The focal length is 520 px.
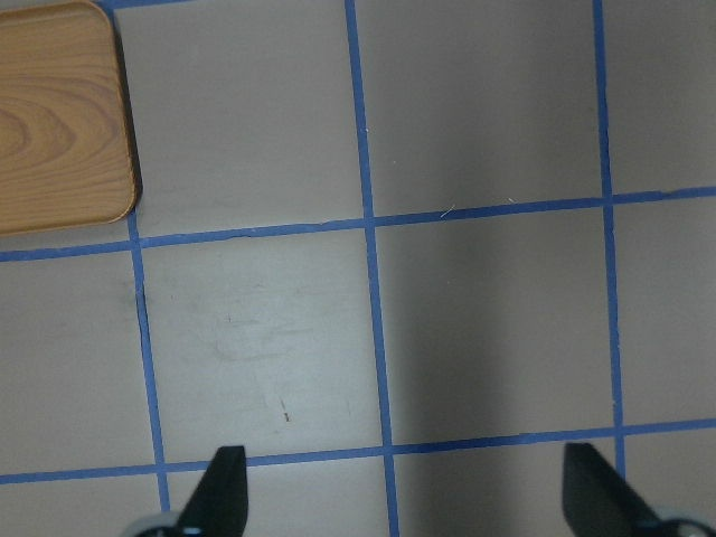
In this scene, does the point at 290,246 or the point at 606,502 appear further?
the point at 290,246

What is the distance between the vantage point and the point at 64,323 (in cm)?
54.0

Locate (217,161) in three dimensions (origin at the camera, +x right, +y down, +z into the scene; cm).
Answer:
(-14.8, -10.8, 52.6)

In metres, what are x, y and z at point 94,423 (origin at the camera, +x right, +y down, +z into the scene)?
(-0.284, 0.165, 0.546)

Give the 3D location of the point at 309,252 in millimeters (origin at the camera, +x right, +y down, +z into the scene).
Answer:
(-55, -16, 530)

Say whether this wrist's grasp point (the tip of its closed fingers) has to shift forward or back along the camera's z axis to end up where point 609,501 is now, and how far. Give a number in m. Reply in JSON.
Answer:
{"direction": "back", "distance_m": 0.043}

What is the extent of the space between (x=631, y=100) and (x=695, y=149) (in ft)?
0.27

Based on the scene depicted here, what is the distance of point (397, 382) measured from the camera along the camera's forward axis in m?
0.54

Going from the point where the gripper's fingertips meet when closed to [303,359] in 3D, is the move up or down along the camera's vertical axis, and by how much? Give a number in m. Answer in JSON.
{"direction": "down", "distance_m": 0.037}

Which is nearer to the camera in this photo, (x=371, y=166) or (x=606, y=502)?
(x=606, y=502)

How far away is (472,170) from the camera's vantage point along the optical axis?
0.52m

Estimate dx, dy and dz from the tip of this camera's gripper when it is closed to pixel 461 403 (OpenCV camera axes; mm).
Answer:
(91, 83, 378)

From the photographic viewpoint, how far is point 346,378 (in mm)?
539

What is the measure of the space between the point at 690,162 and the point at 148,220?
1.813ft

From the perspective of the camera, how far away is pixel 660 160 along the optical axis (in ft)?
1.70

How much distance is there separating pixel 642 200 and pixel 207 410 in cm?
49.6

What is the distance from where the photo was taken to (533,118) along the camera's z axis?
0.52 m

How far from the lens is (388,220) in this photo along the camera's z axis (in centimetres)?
52.7

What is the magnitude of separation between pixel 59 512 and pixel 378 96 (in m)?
0.56

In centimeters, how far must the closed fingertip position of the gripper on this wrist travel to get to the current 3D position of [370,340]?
37.6

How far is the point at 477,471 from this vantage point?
1.782ft

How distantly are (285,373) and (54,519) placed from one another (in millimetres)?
301

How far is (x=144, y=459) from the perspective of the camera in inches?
21.58

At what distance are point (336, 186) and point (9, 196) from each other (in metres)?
0.34

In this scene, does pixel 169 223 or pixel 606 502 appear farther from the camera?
pixel 169 223
